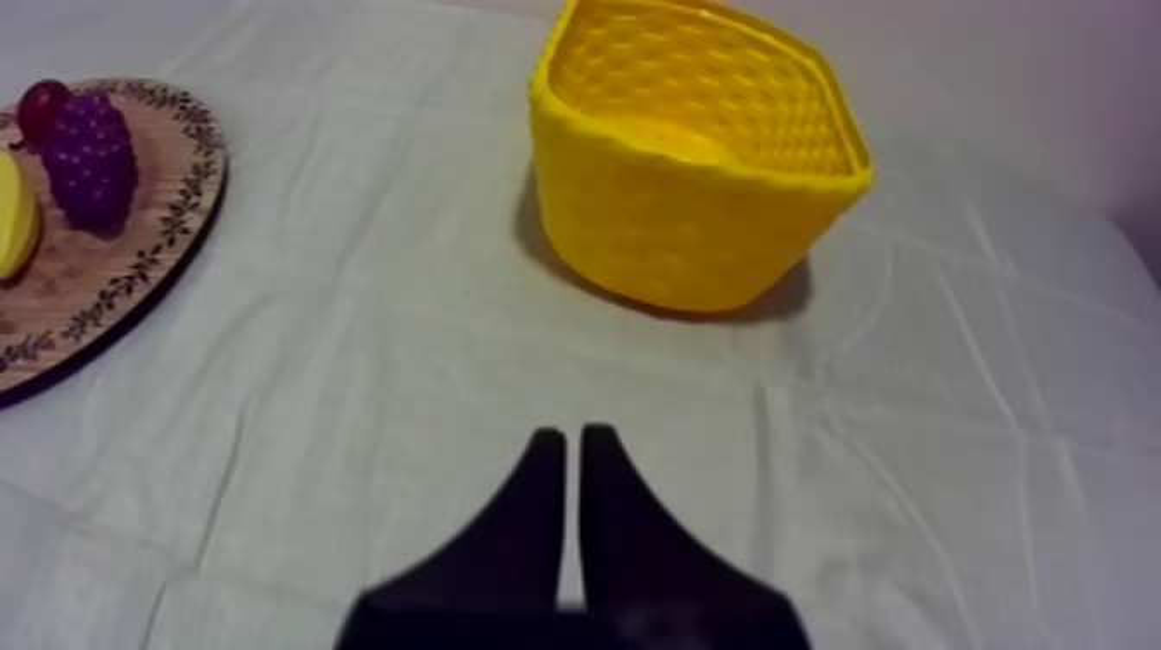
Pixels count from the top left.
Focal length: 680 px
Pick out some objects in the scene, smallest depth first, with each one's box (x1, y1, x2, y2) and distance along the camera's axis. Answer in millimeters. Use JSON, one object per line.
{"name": "round wooden plate", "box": [0, 80, 228, 405], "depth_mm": 281}
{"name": "purple grape bunch", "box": [40, 93, 138, 235], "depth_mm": 295}
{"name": "yellow basket", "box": [530, 0, 872, 311], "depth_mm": 476}

